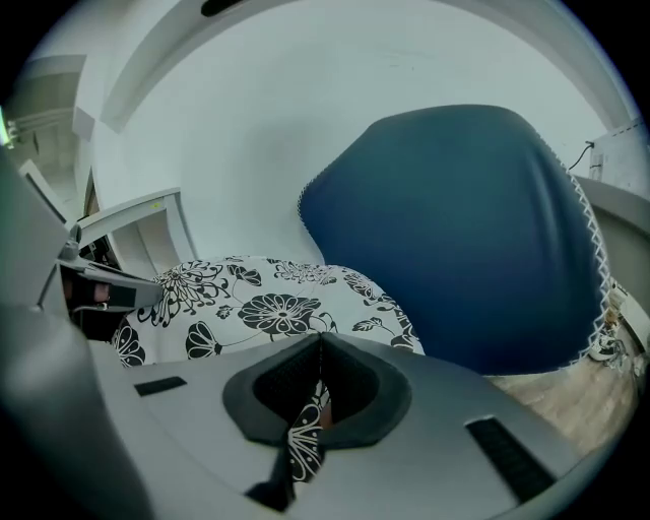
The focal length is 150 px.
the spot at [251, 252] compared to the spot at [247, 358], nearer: the spot at [247, 358]
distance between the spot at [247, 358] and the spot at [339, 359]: 0.053 metres
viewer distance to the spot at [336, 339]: 0.094 metres
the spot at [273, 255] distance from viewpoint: 0.492 metres
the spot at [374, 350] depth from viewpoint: 0.080 metres
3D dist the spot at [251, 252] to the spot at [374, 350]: 0.518 metres
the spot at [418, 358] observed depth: 0.068 metres
